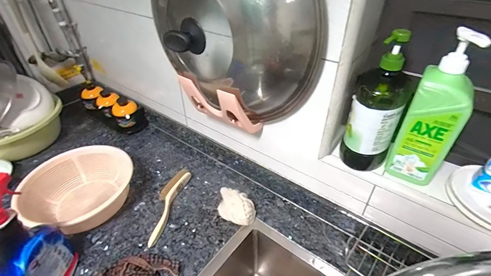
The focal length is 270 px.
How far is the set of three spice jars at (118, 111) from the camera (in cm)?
106.3
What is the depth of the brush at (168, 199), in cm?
72.6
